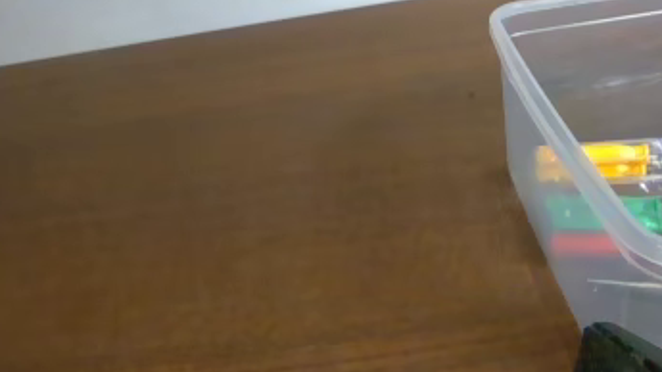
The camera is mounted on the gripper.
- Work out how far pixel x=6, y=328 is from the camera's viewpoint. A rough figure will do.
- 326 mm
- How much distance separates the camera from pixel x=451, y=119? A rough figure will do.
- 427 mm
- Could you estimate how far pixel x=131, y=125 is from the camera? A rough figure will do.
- 482 mm
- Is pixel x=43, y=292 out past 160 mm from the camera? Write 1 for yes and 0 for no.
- 1
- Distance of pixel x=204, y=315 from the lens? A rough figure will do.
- 317 mm
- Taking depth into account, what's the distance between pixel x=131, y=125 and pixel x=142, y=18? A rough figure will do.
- 168 mm
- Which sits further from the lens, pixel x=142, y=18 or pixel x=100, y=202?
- pixel x=142, y=18
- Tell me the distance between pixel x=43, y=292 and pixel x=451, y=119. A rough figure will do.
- 278 mm
